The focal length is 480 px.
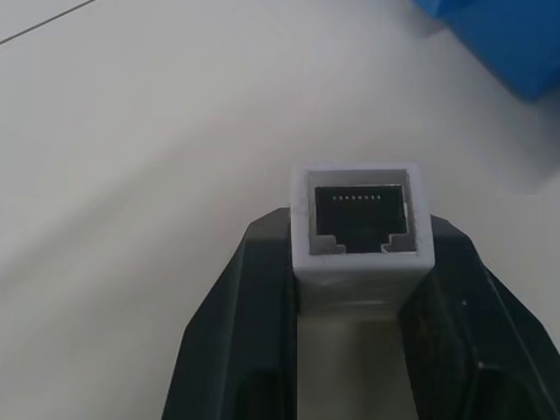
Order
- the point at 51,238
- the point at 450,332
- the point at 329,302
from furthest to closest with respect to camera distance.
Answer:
1. the point at 51,238
2. the point at 329,302
3. the point at 450,332

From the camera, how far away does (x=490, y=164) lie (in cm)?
12.3

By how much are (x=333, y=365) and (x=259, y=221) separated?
0.031 m

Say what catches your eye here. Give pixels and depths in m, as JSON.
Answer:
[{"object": "white coupler", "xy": [356, 225], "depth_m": 0.073}]

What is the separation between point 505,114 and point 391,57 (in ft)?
0.118

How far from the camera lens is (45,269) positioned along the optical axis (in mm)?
110

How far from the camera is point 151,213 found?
115 mm

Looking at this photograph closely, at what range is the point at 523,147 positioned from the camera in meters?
0.125

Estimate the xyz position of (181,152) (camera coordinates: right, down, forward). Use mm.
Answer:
(-25, -15, 123)

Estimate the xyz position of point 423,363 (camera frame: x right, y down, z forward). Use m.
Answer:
(0.022, 0.023, 0.073)

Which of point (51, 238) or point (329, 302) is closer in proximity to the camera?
point (329, 302)

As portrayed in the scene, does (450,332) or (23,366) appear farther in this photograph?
(23,366)

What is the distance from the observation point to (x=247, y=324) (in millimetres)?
63

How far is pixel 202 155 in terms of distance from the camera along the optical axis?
123 mm

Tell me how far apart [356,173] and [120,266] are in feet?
0.200

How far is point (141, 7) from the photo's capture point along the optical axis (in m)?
0.151

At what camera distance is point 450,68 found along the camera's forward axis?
0.449 ft

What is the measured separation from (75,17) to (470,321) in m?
0.146
